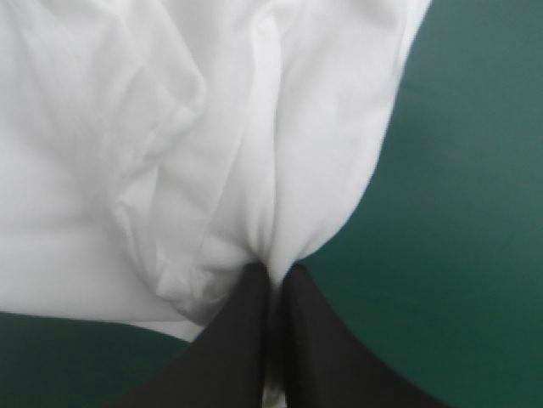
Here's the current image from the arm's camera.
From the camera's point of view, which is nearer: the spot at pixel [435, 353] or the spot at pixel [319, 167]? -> the spot at pixel [319, 167]
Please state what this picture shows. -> The picture shows a close view of crumpled white fabric at the dark fingers of a gripper, against a dark green background.
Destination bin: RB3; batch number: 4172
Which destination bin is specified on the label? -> The specified destination bin is RB3.
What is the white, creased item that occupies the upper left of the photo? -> A piece of cloth
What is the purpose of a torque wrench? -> A torque wrench is used to tighten a fastener to a specified torque.
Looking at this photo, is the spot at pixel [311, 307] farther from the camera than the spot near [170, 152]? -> no
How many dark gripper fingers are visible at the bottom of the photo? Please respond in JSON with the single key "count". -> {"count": 2}
